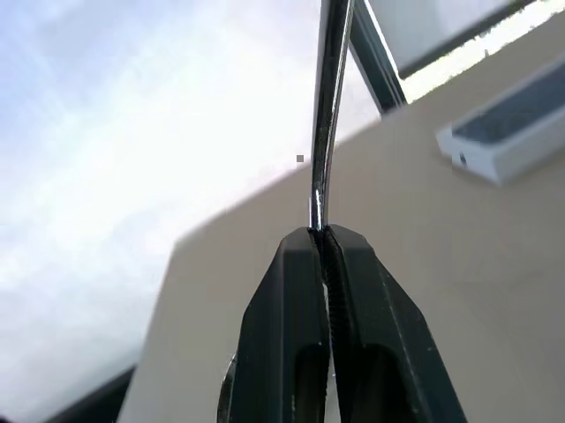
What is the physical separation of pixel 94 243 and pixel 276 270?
785mm

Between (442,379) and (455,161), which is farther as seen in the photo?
(455,161)

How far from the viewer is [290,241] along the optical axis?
0.271ft

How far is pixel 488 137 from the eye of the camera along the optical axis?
322 mm

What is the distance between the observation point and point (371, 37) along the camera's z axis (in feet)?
2.171

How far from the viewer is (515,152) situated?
11.60 inches

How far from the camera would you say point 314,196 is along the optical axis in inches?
3.84

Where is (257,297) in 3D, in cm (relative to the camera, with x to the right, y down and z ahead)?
(-0.5, 1.7, 7.0)

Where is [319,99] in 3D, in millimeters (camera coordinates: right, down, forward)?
(8, -25, 75)

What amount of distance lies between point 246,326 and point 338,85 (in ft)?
0.170

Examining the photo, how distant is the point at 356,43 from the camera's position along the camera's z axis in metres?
0.665

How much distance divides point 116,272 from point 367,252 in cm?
81.0

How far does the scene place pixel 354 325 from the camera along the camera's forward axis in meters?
0.061

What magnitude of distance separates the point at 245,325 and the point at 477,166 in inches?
13.26

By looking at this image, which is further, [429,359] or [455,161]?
[455,161]

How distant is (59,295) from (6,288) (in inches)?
4.10

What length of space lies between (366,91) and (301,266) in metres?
0.708

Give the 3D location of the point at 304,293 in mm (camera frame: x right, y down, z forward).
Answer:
(4, 15, 66)

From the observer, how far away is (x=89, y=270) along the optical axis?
764mm

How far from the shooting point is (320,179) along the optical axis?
3.66 inches
